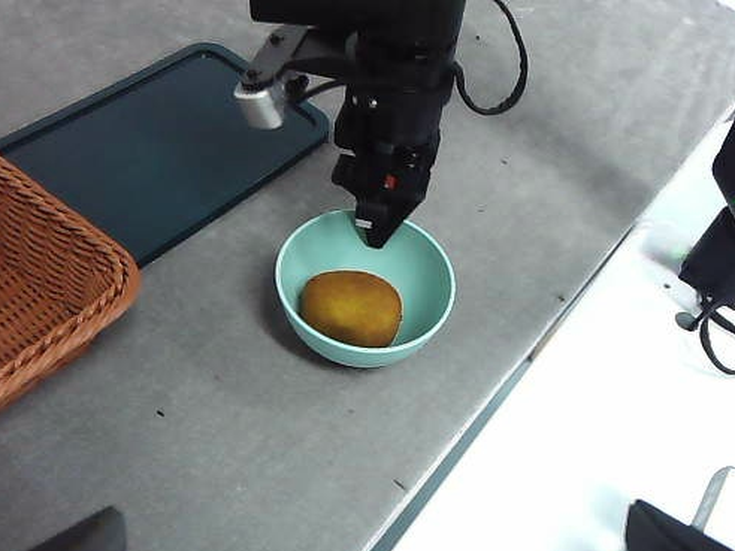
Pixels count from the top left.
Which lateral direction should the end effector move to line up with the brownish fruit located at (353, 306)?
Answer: left
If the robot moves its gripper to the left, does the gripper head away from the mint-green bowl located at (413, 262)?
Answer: yes
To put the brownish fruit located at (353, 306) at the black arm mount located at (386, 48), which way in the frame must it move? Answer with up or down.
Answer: up
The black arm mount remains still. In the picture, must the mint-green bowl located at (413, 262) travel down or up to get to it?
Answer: up
